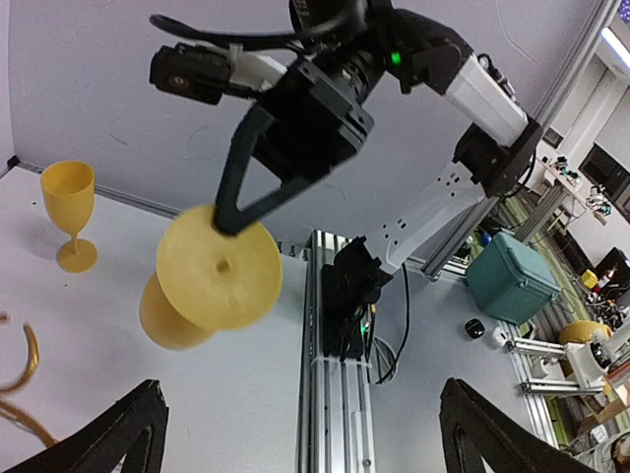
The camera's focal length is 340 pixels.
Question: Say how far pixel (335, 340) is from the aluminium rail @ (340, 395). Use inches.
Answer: around 3.9 inches

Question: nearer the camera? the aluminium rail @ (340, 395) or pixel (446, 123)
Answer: the aluminium rail @ (340, 395)

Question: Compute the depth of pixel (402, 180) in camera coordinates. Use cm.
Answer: around 64.6 centimetres

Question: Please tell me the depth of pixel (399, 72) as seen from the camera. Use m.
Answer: around 0.255 metres

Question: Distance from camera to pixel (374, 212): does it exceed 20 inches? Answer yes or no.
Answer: yes

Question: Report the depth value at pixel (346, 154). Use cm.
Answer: around 20.1 centimetres

